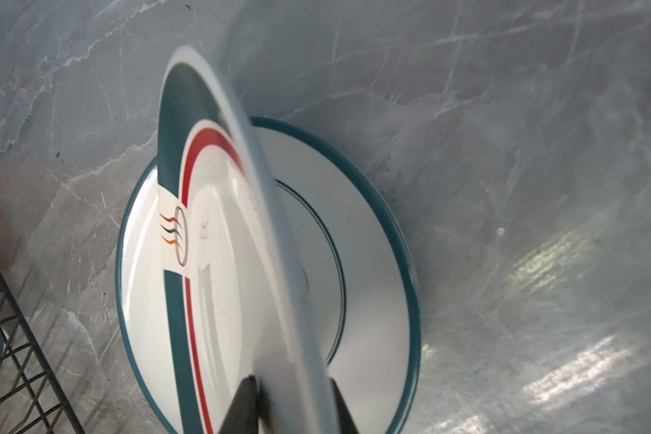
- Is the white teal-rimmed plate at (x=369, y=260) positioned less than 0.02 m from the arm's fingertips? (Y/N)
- N.
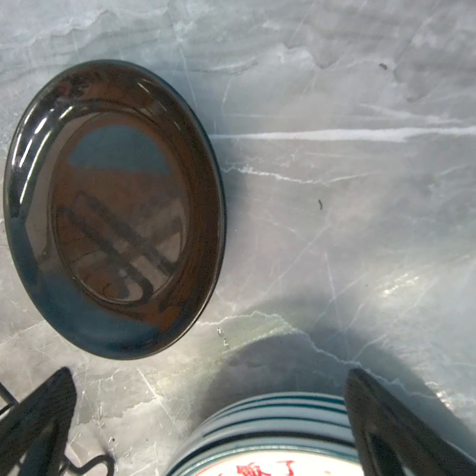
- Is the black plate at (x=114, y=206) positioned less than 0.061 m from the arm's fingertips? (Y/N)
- N.
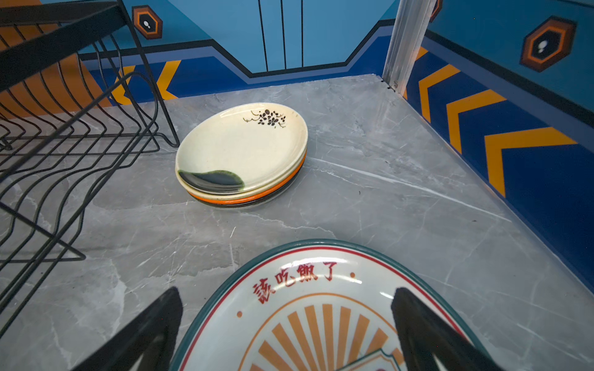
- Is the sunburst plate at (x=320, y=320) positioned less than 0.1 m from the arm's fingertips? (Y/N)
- Y.
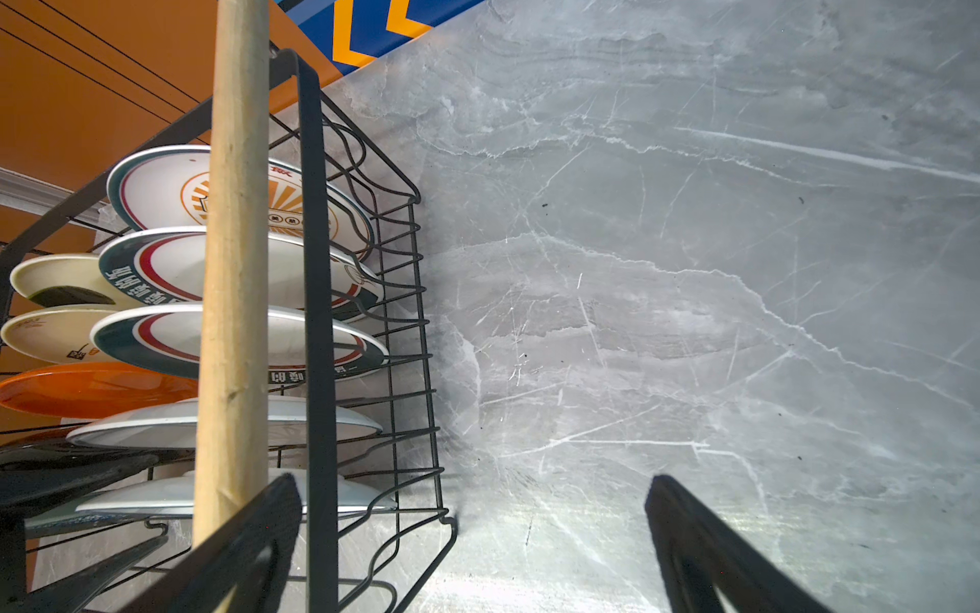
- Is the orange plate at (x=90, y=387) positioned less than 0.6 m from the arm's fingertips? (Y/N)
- Y.
